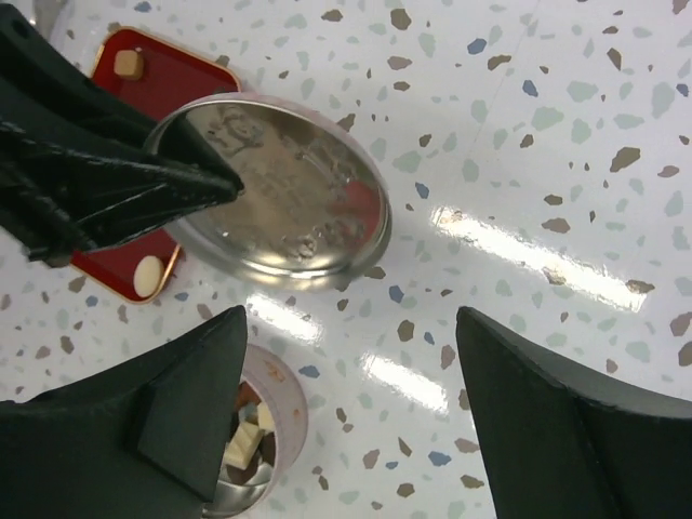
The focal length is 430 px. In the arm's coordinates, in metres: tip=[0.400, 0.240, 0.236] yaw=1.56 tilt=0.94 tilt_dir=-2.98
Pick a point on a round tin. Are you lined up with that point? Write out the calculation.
Round tin: pixel (308, 224)
Where the gripper would land if lowered vertically: (413, 297)
Offset right in the image ≈ -0.048 m
Offset up in the image ≈ 0.046 m
Image right, in the arm's axes = (cos(yaw), sin(yaw)) = (cos(1.56), sin(1.56)) = (0.011, 1.000)
Image up, in the arm's axes = (-sin(yaw), cos(yaw)) = (-1.000, 0.011)
Move = offset right · image right + offset up · image up = -0.048 · (0.011, 1.000) + 0.046 · (-1.000, 0.011) = (-0.047, -0.047) m
Goal = tip + move = (0.400, 0.240) + (-0.047, -0.047) = (0.353, 0.193) m
Distance to move = √((-0.047)² + (-0.047)²) = 0.066 m
Lined up (within 0.02 m)? 0.066 ≥ 0.02, so no
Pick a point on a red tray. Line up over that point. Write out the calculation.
Red tray: pixel (178, 78)
Where the gripper would land if lowered vertically: (413, 297)
Offset right in the image ≈ -0.226 m
Offset up in the image ≈ 0.215 m
Image right, in the arm's axes = (cos(yaw), sin(yaw)) = (cos(1.56), sin(1.56)) = (0.011, 1.000)
Image up, in the arm's axes = (-sin(yaw), cos(yaw)) = (-1.000, 0.011)
Move = offset right · image right + offset up · image up = -0.226 · (0.011, 1.000) + 0.215 · (-1.000, 0.011) = (-0.217, -0.224) m
Goal = tip + move = (0.400, 0.240) + (-0.217, -0.224) = (0.183, 0.016) m
Distance to move = √((-0.217)² + (-0.224)²) = 0.312 m
Lined up before moving (within 0.02 m)? 0.312 ≥ 0.02, so no
